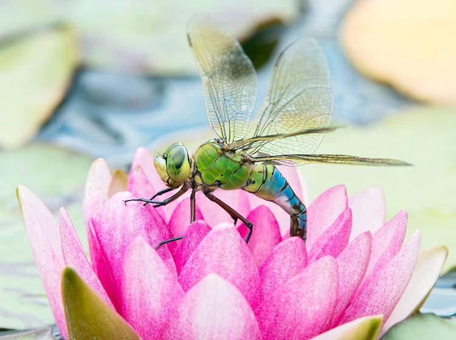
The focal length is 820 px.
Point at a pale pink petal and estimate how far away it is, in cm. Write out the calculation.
Pixel: (45, 249)
Edge pixels: (24, 186), (67, 337)
Size in the image = √((67 − 24)² + (337 − 186)²) = 157 px
True size ≈ 3.9 cm
Distance from the camera = focal length × true size ÷ size in the image = 820 × 3.9 ÷ 157 = 20.4 cm
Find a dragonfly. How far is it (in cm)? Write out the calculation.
Pixel: (259, 135)
Edge pixels: (157, 246), (298, 40)
Size in the image = √((298 − 157)² + (246 − 40)²) = 250 px
True size ≈ 7.9 cm
Distance from the camera = focal length × true size ÷ size in the image = 820 × 7.9 ÷ 250 = 25.9 cm
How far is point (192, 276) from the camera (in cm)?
19.2
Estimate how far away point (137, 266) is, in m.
0.19
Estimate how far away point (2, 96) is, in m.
0.34
